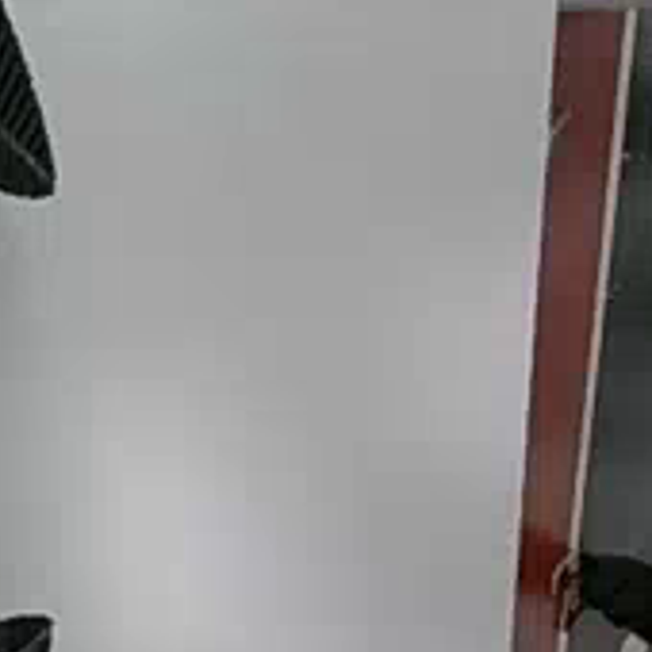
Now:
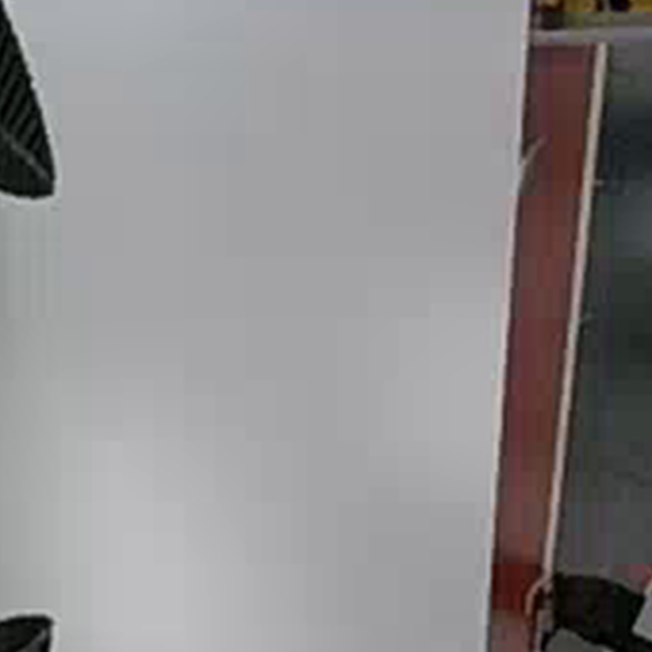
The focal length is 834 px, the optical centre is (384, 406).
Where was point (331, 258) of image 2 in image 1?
[357, 210]
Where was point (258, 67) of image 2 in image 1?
[281, 4]
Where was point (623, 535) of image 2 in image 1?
[648, 516]
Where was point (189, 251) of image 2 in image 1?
[210, 196]
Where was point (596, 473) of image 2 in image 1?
[622, 453]
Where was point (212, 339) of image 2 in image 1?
[235, 289]
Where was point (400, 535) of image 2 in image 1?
[427, 500]
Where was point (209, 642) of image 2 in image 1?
[232, 603]
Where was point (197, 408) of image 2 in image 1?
[219, 361]
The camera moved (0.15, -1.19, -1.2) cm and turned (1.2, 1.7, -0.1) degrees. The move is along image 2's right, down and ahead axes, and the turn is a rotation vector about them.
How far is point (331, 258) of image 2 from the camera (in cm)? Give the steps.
Match in image 1: (357, 210)
Lens distortion: small
Corrected for the turn = (357, 210) rotated by (-1.2, -1.7, 0.1) degrees = (333, 228)
Parallax in y = 228 − 258 = -30 px
Pixels from centre = 228 − 406 = -178 px
Depth = (focal length × move down − pixels from centre × move ahead) ÷ parallax = (834 × (-1.19) − (-178) × (-1.2)) ÷ (-30) = (-992.46 − 213.6) ÷ (-30) = -1206.06 ÷ (-30) = 40.2 cm
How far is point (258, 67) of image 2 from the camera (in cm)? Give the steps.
Match in image 1: (281, 4)
Lens distortion: small
Corrected for the turn = (281, 4) rotated by (-1.2, -1.7, 0.1) degrees = (258, 24)
Parallax in y = 24 − 67 = -43 px
Pixels from centre = 24 − 406 = -382 px
Depth = (focal length × move down − pixels from centre × move ahead) ÷ parallax = (834 × (-1.19) − (-382) × (-1.2)) ÷ (-43) = (-992.46 − 458.4) ÷ (-43) = -1450.86 ÷ (-43) = 33.7 cm
